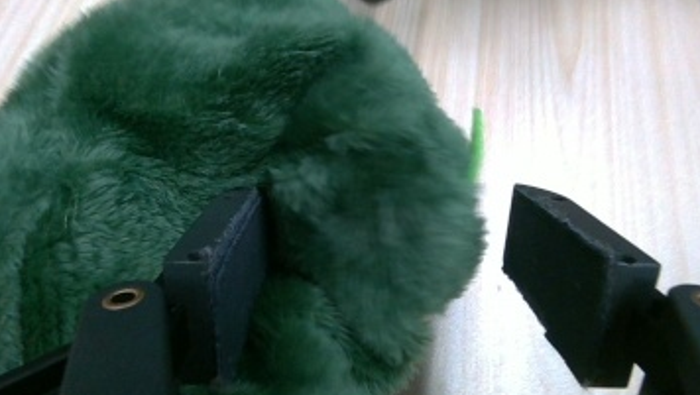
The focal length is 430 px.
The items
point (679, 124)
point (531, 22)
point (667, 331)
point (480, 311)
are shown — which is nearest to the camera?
point (667, 331)

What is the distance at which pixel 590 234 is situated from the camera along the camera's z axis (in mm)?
75

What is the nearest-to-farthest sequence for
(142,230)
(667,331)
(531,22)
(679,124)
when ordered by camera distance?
(667,331) < (142,230) < (679,124) < (531,22)

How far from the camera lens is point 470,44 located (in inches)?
7.37

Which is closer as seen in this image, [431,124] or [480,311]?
[431,124]

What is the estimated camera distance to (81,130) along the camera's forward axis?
0.362 ft

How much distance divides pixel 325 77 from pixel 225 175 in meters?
0.031

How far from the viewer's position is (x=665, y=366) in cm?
6.3

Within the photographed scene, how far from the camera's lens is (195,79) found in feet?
0.322

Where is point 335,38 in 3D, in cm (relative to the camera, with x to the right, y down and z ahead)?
(-0.3, -3.3, 8.9)

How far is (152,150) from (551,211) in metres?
0.085

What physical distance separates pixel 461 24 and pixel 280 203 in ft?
0.466

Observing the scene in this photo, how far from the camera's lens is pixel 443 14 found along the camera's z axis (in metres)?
0.194

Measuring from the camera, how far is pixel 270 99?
90 millimetres

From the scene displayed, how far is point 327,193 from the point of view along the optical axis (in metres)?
0.092

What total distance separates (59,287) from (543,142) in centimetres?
16.2

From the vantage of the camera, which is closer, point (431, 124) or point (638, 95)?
point (431, 124)

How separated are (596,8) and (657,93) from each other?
0.051 m

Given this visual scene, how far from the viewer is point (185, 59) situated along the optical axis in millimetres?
107

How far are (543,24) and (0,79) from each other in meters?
0.235

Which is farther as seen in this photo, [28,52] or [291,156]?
[28,52]

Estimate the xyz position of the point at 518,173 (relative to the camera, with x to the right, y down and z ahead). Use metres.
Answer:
(0.064, -0.009, 0.161)

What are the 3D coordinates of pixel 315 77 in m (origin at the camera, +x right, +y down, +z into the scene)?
(-0.007, -0.026, 0.090)
